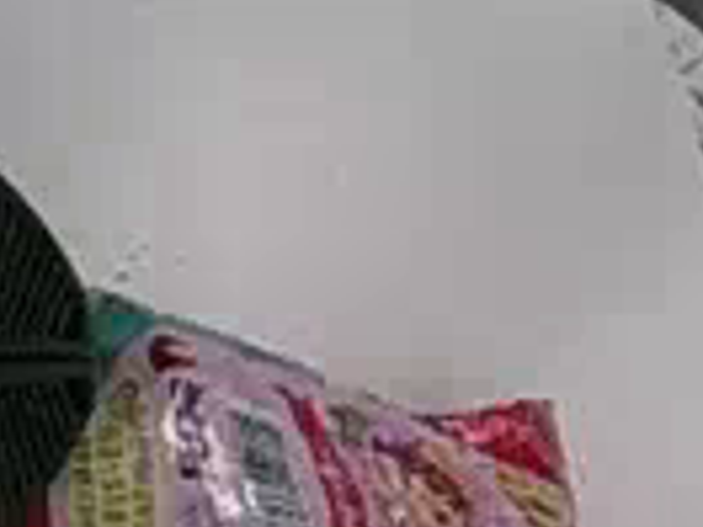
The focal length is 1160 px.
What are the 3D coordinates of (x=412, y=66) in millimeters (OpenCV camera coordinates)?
(25, -76, 458)

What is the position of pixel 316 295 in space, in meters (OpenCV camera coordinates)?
(-0.010, 0.010, 0.360)

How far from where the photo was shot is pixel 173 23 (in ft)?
1.214

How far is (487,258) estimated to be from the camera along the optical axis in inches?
17.14

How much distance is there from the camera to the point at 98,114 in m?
0.333

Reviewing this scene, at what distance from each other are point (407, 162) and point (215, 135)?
8.9 centimetres

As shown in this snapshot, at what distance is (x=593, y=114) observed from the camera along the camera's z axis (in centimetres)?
55.1

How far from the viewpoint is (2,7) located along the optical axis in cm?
32.6

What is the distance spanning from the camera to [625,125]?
1.866ft

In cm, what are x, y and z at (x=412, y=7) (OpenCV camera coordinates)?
(2.6, -10.3, 47.7)

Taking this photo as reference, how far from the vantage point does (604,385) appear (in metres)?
0.453

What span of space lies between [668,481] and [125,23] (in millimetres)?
271

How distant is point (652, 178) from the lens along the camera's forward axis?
566 mm

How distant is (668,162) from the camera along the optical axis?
1.928 ft

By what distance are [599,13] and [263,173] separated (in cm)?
30.4

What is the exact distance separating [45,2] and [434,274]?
0.505ft

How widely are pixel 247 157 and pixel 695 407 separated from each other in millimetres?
244
